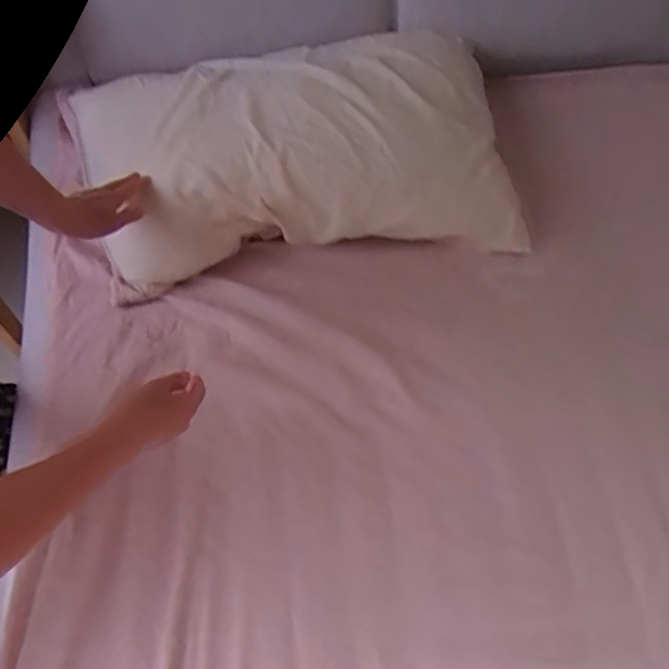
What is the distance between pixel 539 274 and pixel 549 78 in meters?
0.40

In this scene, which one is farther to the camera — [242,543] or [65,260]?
[65,260]

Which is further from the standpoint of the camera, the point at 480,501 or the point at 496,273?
the point at 496,273

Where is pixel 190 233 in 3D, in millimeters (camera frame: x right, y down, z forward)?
(-197, -139, 801)

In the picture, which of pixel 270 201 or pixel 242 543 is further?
pixel 270 201

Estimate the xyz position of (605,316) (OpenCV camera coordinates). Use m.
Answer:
(0.414, -0.027, 0.892)

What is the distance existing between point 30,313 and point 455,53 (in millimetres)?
785

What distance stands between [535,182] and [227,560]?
977mm

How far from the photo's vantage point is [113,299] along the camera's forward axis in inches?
34.11

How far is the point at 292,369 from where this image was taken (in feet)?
2.66

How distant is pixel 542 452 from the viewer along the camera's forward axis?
755mm

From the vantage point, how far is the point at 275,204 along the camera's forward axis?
0.80m

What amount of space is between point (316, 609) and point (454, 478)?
0.743ft

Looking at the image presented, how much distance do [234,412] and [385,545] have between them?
0.26m

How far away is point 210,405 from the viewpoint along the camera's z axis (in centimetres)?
79.4

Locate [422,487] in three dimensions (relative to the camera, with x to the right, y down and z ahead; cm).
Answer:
(11.0, 19.1, 72.8)

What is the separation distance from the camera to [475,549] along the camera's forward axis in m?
0.69

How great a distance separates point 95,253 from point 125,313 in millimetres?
115

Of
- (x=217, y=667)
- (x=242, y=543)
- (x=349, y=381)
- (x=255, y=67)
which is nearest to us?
(x=217, y=667)

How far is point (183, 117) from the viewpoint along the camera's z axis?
83.2 centimetres

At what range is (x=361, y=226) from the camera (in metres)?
0.81

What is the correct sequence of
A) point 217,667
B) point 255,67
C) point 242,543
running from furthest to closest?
point 255,67 → point 242,543 → point 217,667

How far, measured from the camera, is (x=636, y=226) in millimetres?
1271
